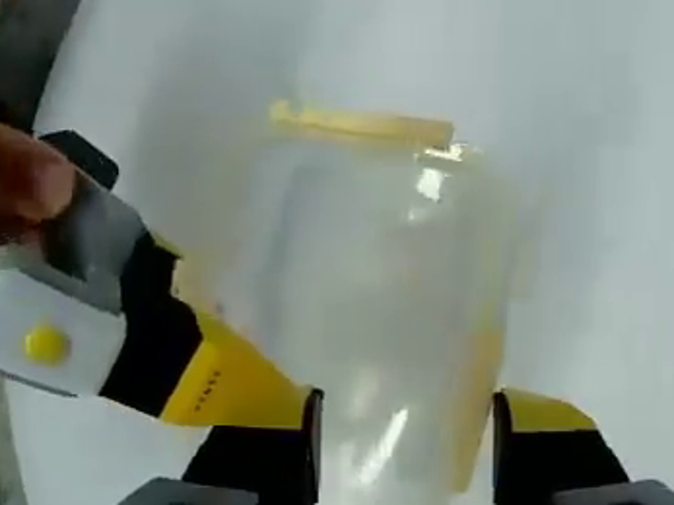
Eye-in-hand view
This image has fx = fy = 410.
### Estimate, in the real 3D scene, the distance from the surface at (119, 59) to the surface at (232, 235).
16 centimeters

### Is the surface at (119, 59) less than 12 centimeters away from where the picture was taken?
No

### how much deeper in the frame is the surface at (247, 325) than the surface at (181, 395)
11 centimeters

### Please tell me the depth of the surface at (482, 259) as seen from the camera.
18 centimeters

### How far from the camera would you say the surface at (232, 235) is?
21 centimeters

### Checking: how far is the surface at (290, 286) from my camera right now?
21 centimeters

